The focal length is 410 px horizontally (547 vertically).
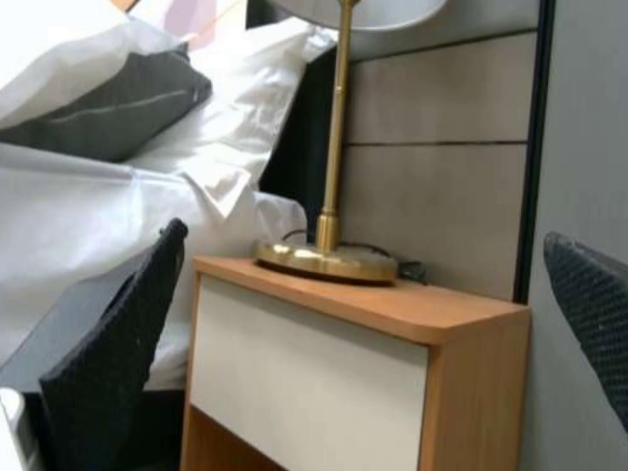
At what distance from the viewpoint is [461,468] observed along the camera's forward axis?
1.358 ft

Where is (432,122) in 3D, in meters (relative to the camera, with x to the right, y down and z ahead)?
(0.210, -0.151, 0.734)

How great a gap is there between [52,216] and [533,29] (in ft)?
2.264

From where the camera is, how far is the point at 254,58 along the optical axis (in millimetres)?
799

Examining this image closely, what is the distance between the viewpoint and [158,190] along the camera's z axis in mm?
618

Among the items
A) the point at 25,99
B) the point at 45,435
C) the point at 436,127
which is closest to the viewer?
the point at 45,435

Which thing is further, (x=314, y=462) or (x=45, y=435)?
(x=314, y=462)

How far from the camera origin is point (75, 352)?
7.7 centimetres

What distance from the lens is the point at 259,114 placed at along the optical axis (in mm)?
795

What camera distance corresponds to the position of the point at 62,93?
559 millimetres

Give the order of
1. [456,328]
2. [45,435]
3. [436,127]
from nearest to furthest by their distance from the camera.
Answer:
[45,435], [456,328], [436,127]

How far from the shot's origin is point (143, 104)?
2.288 feet

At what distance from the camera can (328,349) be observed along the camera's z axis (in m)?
0.441

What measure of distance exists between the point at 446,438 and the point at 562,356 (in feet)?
0.939

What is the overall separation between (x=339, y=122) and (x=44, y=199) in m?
0.408

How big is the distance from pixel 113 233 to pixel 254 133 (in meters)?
0.305

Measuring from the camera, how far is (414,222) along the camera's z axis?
752mm

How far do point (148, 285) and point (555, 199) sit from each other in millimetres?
614

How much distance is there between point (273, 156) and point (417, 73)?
12.18 inches

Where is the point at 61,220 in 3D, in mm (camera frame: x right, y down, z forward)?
(-311, -13, 526)

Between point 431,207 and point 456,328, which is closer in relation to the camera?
point 456,328

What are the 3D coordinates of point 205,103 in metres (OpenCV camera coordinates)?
(-0.196, -0.178, 0.765)

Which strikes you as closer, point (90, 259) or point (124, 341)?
point (124, 341)
